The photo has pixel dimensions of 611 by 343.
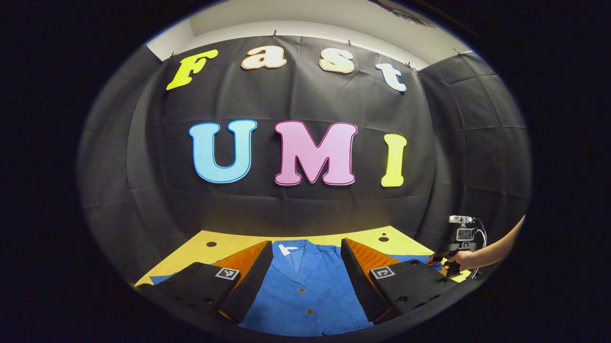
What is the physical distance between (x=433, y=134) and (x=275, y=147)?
0.919 meters

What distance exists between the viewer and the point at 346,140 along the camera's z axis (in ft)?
1.950

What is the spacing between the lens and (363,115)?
1.968ft

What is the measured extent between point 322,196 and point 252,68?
746 millimetres

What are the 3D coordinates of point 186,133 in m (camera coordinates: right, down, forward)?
(-0.568, -0.233, 0.538)

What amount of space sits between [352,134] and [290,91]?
0.330 metres

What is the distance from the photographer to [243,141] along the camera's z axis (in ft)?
1.859

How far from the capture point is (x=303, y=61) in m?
0.512

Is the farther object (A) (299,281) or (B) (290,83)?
(B) (290,83)

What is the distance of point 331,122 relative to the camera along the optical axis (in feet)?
1.932

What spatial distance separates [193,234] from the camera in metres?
0.650

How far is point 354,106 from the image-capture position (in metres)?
0.587

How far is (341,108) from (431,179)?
73.7cm

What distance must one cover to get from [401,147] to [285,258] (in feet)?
2.538

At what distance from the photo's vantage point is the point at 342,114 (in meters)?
0.588

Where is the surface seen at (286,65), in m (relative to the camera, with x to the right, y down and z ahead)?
(-0.086, -0.569, 0.506)

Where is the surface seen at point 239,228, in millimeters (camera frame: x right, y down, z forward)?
(-323, 290, 659)

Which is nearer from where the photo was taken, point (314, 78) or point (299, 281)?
point (299, 281)

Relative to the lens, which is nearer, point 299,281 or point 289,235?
point 299,281

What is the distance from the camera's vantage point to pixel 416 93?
0.595 m

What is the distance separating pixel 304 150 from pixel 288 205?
0.277 meters
